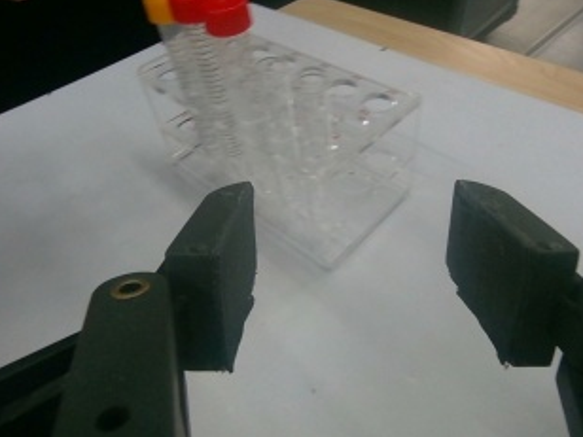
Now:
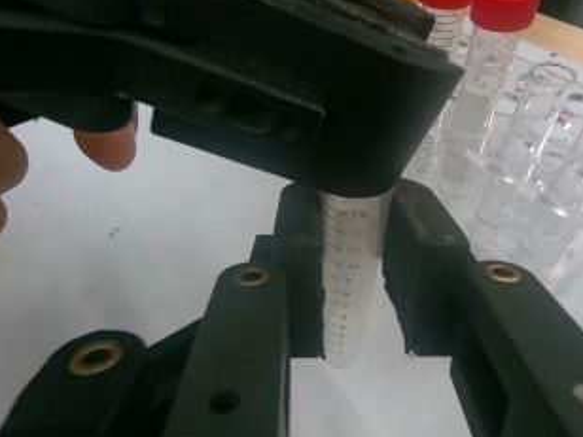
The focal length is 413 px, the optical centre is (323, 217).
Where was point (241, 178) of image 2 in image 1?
[96, 190]
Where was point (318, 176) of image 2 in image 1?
moved
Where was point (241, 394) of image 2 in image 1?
on the gripper
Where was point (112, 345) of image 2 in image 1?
on the gripper
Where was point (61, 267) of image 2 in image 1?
out of view
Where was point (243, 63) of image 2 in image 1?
moved
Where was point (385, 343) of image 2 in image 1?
hidden
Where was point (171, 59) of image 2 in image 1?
out of view
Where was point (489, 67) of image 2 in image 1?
[233, 66]
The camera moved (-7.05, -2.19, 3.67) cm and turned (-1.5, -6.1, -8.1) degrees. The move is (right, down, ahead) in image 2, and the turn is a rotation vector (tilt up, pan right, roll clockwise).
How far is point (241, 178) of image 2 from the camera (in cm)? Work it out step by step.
Same point in image 1: (96, 190)
Lens distortion: small
With the camera's turn undone = (96, 190) rotated by (1.5, 6.1, 8.1) degrees = (156, 153)
Parallax in x = 156 - 241 = -85 px
Pixels from centre = 156 - 323 = -167 px
Depth = (focal length * move right - pixels from centre * move ahead) / parallax = (413 * (-7.05) - (-167) * 3.67) / (-85) = (-2911.65 - (-612.89)) / (-85) = -2298.76 / (-85) = 27.0 cm
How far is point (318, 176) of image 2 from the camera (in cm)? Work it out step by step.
Same point in image 1: it moved, so can't triangulate
Depth by eye ≈ 6.9 cm
